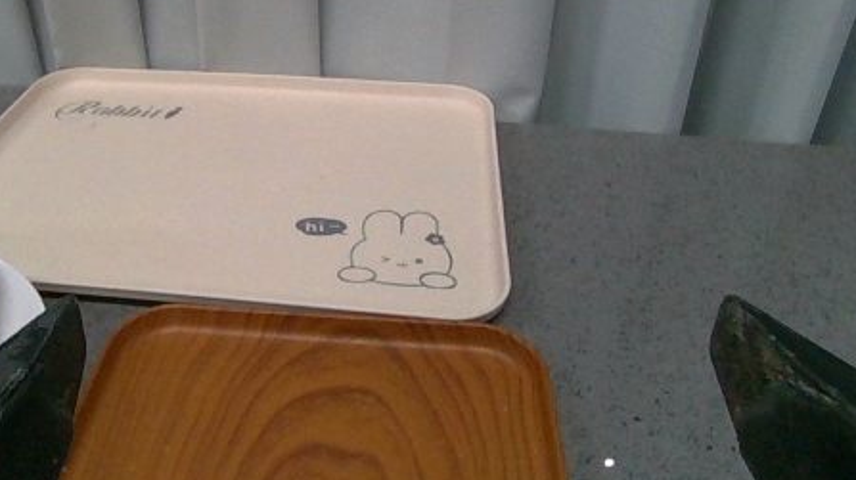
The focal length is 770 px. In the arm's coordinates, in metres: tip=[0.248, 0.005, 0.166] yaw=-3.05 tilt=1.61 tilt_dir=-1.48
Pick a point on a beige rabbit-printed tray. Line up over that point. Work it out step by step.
Beige rabbit-printed tray: at (322, 194)
Spot straight below the gripper: below the picture
Offset right in the picture ≈ -0.013 m
Offset up in the picture ≈ 0.358 m
Picture right, in the arm's axes = (cos(yaw), sin(yaw)) = (cos(-3.05), sin(-3.05)) = (-0.996, -0.091)
Picture up, in the arm's axes = (-sin(yaw), cos(yaw)) = (0.091, -0.996)
Move = offset right * picture right + offset up * picture up = -0.013 * (-0.996, -0.091) + 0.358 * (0.091, -0.996) = (0.046, -0.355) m
New position = tip + move = (0.248, 0.005) + (0.046, -0.355) = (0.294, -0.350) m
Length of the move = sqrt(0.046^2 + (-0.355)^2) = 0.358 m
Already lined up (within 0.02 m)? 0.358 >= 0.02, so no
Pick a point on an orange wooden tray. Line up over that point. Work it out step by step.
Orange wooden tray: at (263, 450)
Spot straight below the gripper: below the picture
Offset right in the picture ≈ -0.041 m
Offset up in the picture ≈ 0.159 m
Picture right, in the arm's axes = (cos(yaw), sin(yaw)) = (cos(-3.05), sin(-3.05)) = (-0.996, -0.091)
Picture up, in the arm's axes = (-sin(yaw), cos(yaw)) = (0.091, -0.996)
Move = offset right * picture right + offset up * picture up = -0.041 * (-0.996, -0.091) + 0.159 * (0.091, -0.996) = (0.055, -0.155) m
New position = tip + move = (0.248, 0.005) + (0.055, -0.155) = (0.303, -0.150) m
Length of the move = sqrt(0.055^2 + (-0.155)^2) = 0.164 m
Already lined up (within 0.02 m)? 0.164 >= 0.02, so no
